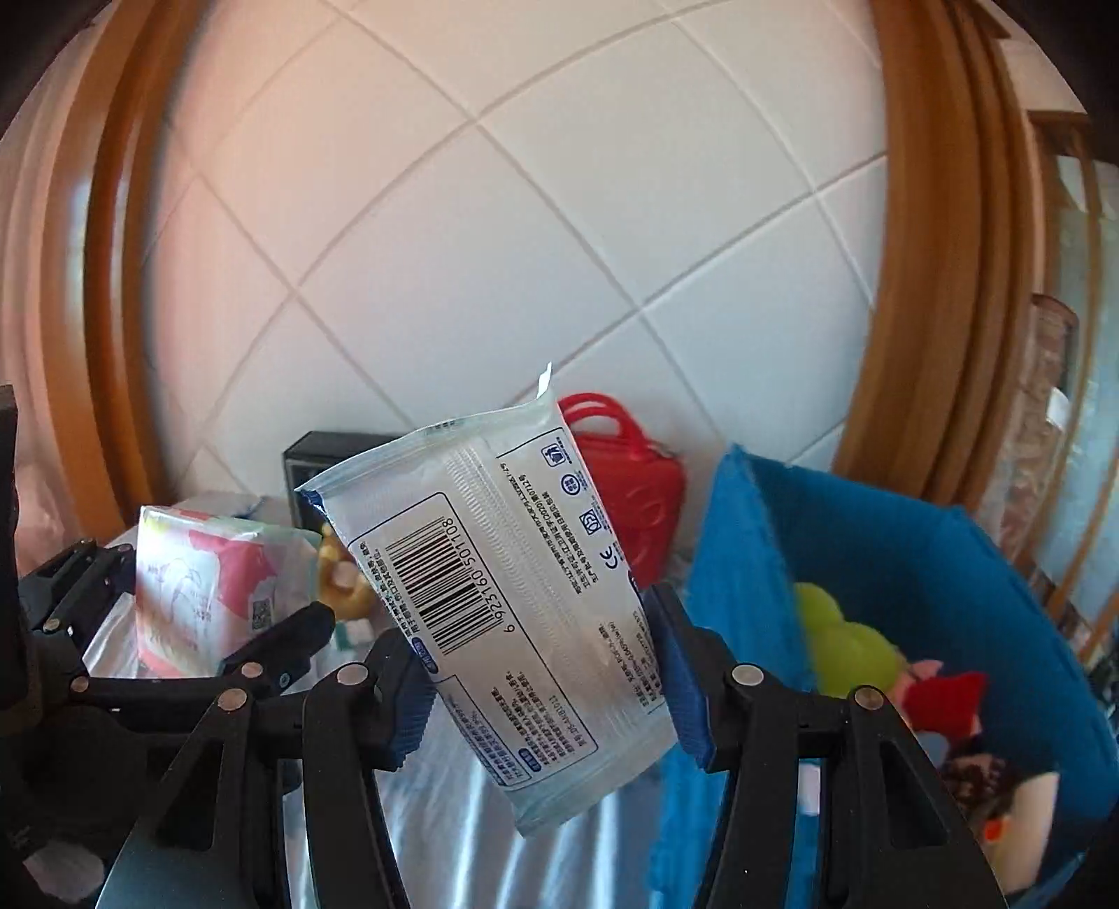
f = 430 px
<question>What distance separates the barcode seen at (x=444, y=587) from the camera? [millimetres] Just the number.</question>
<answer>95</answer>
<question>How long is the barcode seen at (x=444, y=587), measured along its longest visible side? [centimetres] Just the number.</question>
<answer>2.9</answer>
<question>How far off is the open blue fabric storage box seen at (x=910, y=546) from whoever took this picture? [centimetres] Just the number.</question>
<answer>46.0</answer>
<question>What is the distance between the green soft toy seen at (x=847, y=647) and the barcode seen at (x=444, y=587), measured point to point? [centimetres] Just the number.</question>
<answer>41.8</answer>
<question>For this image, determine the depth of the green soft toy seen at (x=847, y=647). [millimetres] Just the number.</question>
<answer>328</answer>
